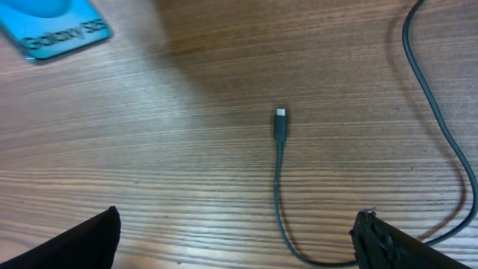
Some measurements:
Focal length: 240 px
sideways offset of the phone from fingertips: left by 0.131 metres
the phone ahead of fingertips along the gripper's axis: 0.110 metres
